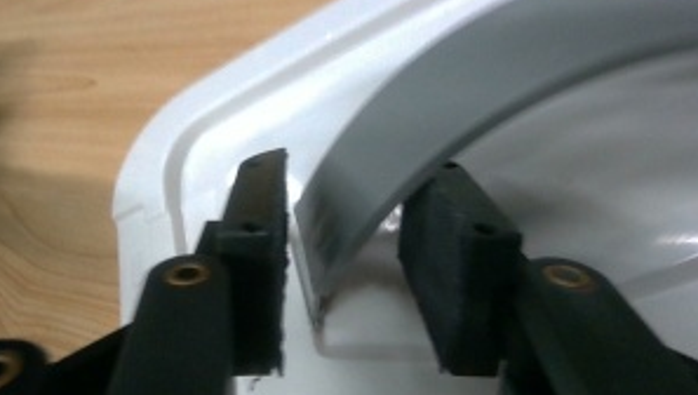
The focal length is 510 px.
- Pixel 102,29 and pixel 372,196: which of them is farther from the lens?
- Pixel 102,29.
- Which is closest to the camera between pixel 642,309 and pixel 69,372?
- Pixel 69,372.
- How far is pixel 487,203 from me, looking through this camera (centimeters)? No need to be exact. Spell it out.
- Eight centimetres.
